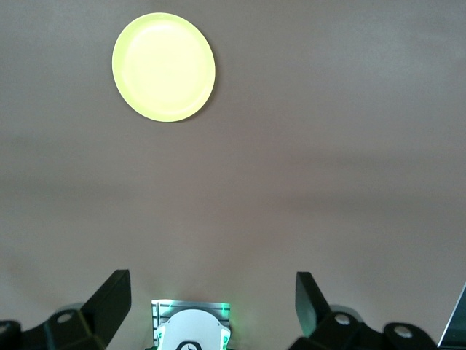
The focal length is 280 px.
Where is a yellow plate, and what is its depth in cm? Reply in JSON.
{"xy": [162, 60], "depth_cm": 51.7}
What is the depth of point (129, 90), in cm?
53.2
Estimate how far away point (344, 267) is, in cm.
66.6
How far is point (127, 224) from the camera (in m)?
0.626
